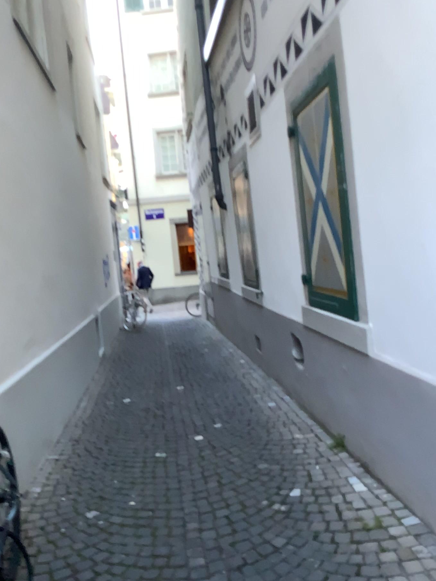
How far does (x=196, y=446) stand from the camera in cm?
378

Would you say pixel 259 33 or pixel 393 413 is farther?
pixel 259 33

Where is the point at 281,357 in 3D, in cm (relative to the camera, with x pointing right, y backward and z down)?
(61, -494, 65)

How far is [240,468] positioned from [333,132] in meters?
2.17

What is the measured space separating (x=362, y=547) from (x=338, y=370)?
1.29 metres

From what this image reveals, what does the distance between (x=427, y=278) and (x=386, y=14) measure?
1.13m

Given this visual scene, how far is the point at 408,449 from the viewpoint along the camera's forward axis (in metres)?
2.46

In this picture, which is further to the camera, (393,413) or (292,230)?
(292,230)

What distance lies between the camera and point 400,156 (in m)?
2.22

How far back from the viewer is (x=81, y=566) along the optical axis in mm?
2373

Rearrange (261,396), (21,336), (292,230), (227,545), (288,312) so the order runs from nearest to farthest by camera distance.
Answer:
(227,545) → (21,336) → (292,230) → (288,312) → (261,396)

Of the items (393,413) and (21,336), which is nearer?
(393,413)

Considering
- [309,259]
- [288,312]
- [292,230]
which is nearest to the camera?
[309,259]

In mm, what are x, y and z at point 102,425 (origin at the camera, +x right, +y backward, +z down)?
(-995, -4441, 1167)

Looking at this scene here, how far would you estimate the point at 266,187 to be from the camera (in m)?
4.77

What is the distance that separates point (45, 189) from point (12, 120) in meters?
1.03

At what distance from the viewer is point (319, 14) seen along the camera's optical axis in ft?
9.53

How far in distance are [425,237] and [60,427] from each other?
10.8 feet

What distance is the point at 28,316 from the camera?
3744 mm

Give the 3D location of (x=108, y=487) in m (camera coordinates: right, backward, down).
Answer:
(-0.68, -3.19, 1.23)

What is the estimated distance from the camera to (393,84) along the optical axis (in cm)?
218

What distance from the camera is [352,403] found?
318 cm

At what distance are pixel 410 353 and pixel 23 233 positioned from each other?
112 inches
